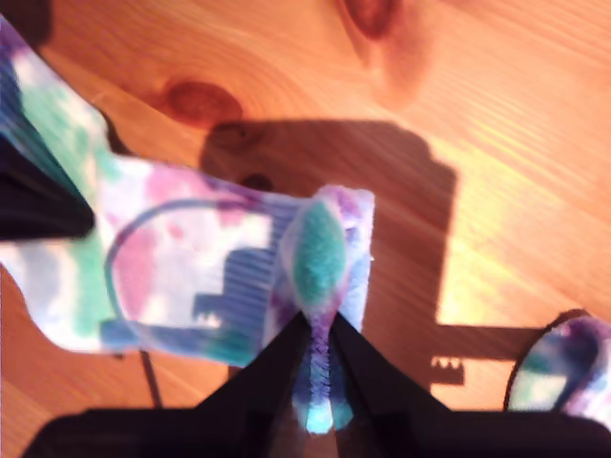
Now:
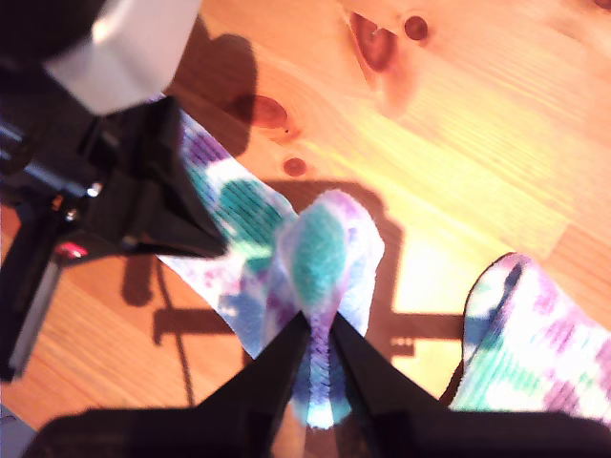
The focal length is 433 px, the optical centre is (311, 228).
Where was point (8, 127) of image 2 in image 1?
out of view
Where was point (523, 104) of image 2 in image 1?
[595, 82]
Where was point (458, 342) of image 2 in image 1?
hidden
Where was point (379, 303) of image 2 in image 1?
hidden
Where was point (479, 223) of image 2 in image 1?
[528, 266]
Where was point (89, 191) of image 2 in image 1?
out of view
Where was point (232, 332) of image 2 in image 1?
hidden
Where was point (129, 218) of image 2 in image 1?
out of view
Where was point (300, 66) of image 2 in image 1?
[258, 36]
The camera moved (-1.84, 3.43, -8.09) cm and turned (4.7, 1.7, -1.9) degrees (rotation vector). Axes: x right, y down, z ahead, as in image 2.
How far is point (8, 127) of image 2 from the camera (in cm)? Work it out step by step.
Match in image 1: out of view, so can't triangulate
Depth ≈ 13.4 cm
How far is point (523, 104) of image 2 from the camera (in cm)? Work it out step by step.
Match in image 1: (595, 82)
Lens distortion: small
Without the rotation = (595, 82) rotated by (-4.7, -1.7, 1.9) degrees = (575, 132)
Shift in x = 575 - 523 = 52 px
Pixels from centre = 575 - 311 = 264 px
Depth = (focal length · move right - pixels from centre · move ahead) / shift = (433 · (-1.84) - 264 · (-8.09)) / 52 = (-796.72 - (-2135.76)) / 52 = 1339.04 / 52 = 25.8 cm
